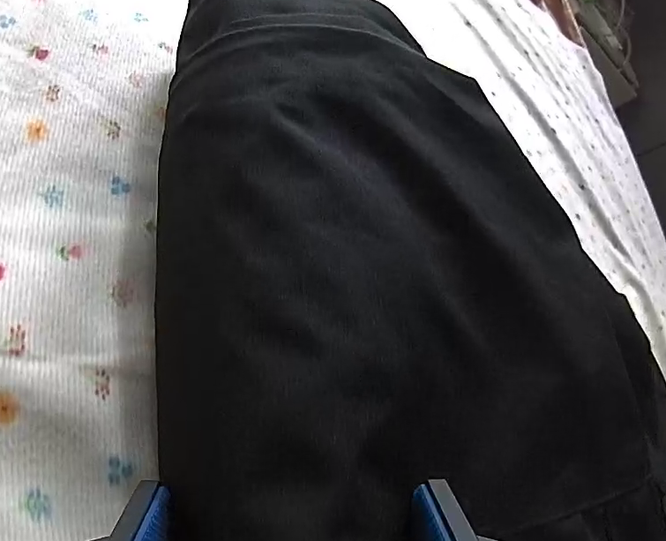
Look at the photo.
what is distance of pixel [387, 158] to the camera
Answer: 5.6 in or so.
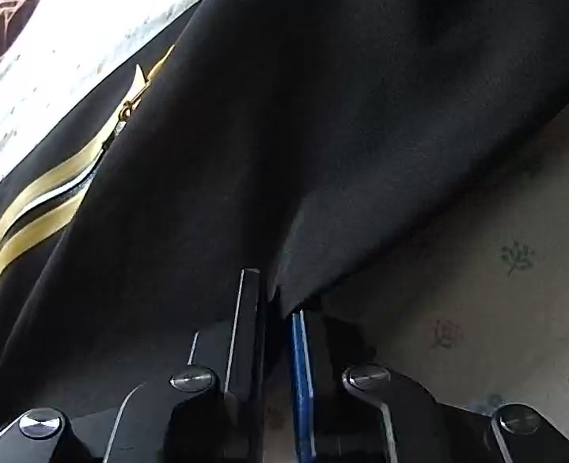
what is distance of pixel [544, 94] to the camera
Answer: 3.7 in or so.
